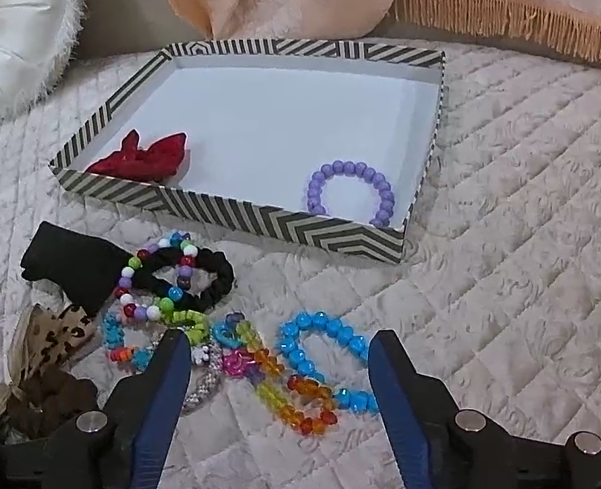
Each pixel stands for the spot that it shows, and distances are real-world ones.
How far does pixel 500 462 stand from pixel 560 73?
0.463 m

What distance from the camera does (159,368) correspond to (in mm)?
95

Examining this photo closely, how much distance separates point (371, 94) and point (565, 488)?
1.219 feet

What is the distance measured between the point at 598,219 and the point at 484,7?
0.878ft

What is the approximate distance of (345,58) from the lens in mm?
394

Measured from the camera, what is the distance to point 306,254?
0.911 ft

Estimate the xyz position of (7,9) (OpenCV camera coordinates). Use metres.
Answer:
(-0.420, -0.343, 0.423)

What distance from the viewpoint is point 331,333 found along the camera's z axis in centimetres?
23.4

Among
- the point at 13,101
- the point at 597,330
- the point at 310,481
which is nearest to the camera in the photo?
the point at 310,481

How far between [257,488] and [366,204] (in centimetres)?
19.9

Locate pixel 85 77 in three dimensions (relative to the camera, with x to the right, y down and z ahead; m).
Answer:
(-0.330, -0.260, 0.547)

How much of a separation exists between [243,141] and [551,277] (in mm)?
272

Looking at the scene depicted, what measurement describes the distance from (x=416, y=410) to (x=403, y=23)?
1.520ft

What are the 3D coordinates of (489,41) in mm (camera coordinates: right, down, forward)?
(226, -235, 412)

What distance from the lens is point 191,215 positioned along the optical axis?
11.95 inches

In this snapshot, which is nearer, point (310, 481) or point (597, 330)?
point (310, 481)

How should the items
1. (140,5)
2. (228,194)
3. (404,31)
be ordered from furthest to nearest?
1. (140,5)
2. (404,31)
3. (228,194)

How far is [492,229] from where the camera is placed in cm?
26.6

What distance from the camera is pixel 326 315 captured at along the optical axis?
0.240 m

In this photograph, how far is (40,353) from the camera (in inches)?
8.69

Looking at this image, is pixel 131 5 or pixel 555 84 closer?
pixel 555 84

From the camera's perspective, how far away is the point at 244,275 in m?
0.274
